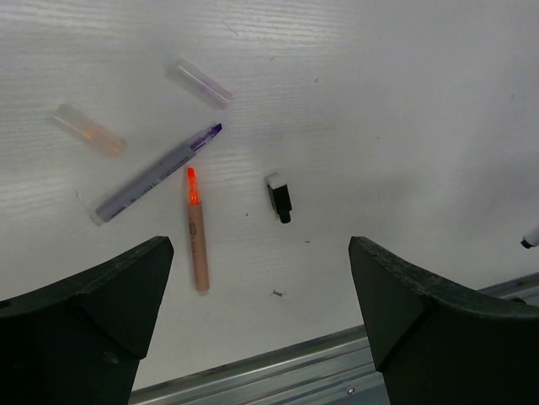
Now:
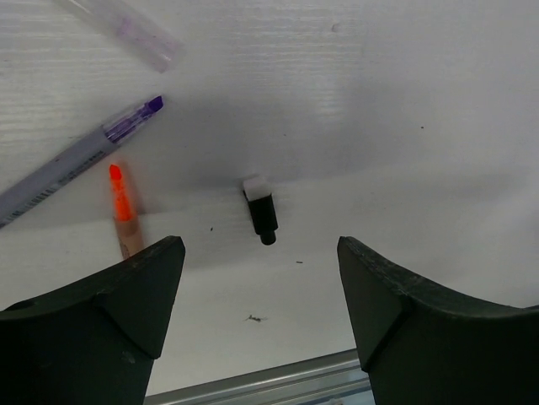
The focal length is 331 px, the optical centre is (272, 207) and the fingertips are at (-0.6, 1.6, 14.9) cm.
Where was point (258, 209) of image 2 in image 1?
[279, 194]
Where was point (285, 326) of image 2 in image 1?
[301, 302]
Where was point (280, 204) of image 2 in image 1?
[292, 194]
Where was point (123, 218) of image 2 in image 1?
[193, 204]
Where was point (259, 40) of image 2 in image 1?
[274, 89]
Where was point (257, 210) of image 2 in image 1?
[277, 196]
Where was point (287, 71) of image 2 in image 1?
[290, 107]
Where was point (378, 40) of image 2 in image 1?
[341, 86]
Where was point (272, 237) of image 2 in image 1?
[288, 217]
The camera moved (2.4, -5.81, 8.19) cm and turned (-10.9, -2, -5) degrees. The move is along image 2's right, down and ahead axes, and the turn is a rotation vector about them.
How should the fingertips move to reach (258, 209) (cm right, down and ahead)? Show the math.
In image 1: (279, 194)
Lens distortion: small
Without the rotation = (279, 194) rotated by (10.9, 2, 5) degrees = (295, 131)
Shift in y = 131 - 209 = -78 px
Pixels from centre = 131 - 207 = -76 px
Depth = (focal length · move down - pixels from centre · move ahead) / shift = (331 · (-5.81) - (-76) · 8.19) / (-78) = (-1923.11 - (-622.44)) / (-78) = -1300.67 / (-78) = 16.7 cm
Right of the camera = (x - centre x) · depth / focal length = (258 - 272) · 16.7 / 331 = -0.7 cm
Down from the camera = (y - centre y) · depth / focal length = (209 - 207) · 16.7 / 331 = 0.1 cm
Offset = (right, down, depth) - fingertips = (-0.7, 0.1, 16.7) - (-0.6, 1.6, 14.9) = (-0.1, -1.5, 1.8) cm
Between the fingers? no
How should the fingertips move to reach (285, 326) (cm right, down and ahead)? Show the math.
In image 1: (301, 302)
Lens distortion: small
Without the rotation = (301, 302) rotated by (10.9, 2, 5) degrees = (306, 239)
Shift in y = 239 - 326 = -87 px
Pixels from centre = 239 - 207 = 32 px
Depth = (focal length · move down - pixels from centre · move ahead) / shift = (331 · (-5.81) - 32 · 8.19) / (-87) = (-1923.11 - 262.08) / (-87) = -2185.19 / (-87) = 25.1 cm
Right of the camera = (x - centre x) · depth / focal length = (285 - 272) · 25.1 / 331 = 1.0 cm
Down from the camera = (y - centre y) · depth / focal length = (326 - 207) · 25.1 / 331 = 9.0 cm
Offset = (right, down, depth) - fingertips = (1.0, 9.0, 25.1) - (-0.6, 1.6, 14.9) = (1.6, 7.4, 10.2) cm
Between the fingers? no
